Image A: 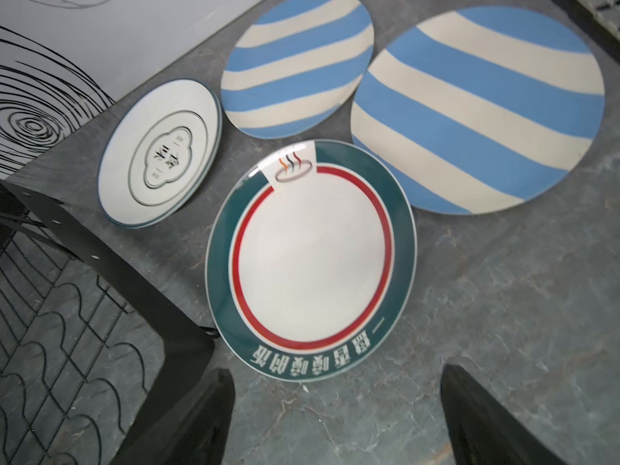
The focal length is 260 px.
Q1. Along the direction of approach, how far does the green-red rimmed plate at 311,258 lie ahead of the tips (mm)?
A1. 146 mm forward.

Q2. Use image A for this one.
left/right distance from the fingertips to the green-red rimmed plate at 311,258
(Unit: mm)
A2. 26 mm left, approximately.

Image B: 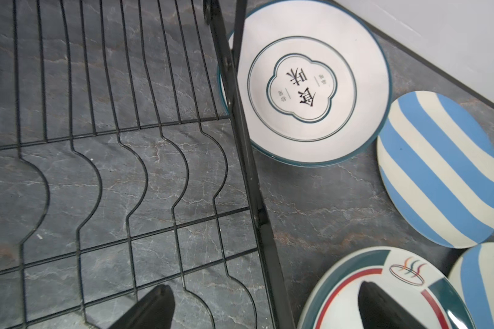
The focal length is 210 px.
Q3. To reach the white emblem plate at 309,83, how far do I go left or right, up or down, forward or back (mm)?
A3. 53 mm right, 71 mm up and 223 mm forward from the fingertips.

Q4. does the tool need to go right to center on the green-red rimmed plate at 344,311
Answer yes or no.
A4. yes

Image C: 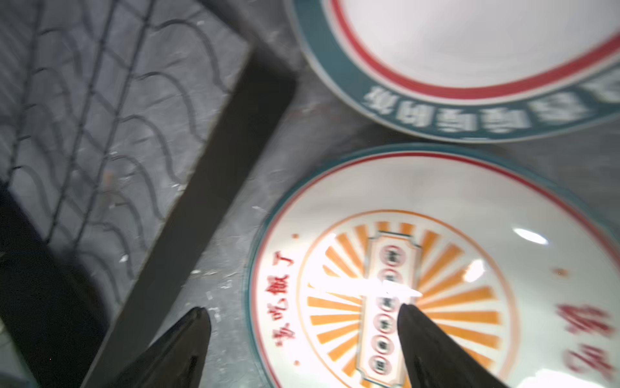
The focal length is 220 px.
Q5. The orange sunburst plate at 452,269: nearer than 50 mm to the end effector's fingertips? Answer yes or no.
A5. no

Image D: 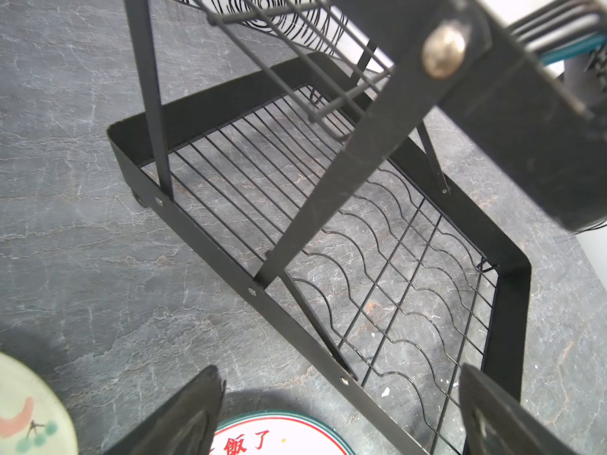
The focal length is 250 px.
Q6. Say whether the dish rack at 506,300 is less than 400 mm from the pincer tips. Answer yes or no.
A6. yes

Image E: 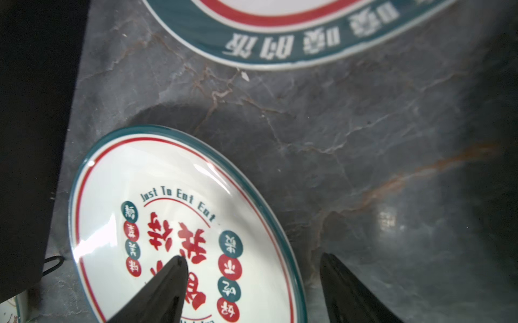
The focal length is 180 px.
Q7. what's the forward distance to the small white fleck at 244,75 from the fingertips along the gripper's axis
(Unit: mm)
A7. Approximately 55 mm.

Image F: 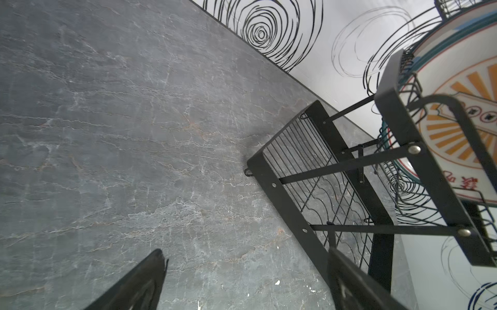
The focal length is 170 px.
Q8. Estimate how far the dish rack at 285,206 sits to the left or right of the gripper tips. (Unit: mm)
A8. Just about 69 mm right.

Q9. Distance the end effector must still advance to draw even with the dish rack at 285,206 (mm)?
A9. Approx. 177 mm.

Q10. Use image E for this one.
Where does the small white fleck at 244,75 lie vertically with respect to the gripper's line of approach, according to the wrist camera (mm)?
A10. Move 82 mm up.

